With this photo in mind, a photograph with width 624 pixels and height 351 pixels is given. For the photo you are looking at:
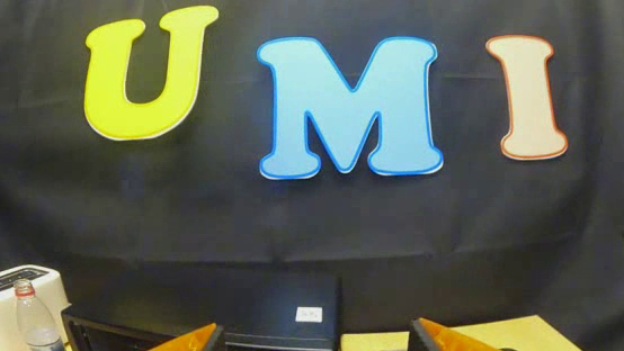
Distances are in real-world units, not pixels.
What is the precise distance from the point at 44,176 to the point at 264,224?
1.787 ft

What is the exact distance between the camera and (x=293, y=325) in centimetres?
33.8

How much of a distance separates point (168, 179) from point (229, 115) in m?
0.181

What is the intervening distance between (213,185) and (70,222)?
0.371 meters

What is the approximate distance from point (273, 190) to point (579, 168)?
0.620 meters

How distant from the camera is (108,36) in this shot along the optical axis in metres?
0.651

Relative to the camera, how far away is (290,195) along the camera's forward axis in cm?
63.6

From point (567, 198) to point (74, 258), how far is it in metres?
1.066

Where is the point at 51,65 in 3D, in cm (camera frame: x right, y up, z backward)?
(-63.0, 30.4, -67.0)

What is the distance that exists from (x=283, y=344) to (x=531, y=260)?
1.806 feet

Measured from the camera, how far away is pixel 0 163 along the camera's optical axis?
0.682 m

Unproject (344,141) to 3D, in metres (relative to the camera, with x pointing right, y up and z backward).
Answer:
(0.056, 0.067, -0.621)

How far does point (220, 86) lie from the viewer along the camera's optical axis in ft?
2.104

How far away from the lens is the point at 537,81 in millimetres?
599

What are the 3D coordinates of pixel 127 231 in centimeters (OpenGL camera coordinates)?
(-37.4, -12.8, -66.1)

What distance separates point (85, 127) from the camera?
663 millimetres

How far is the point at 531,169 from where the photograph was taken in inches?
23.79

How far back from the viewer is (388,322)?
2.045ft
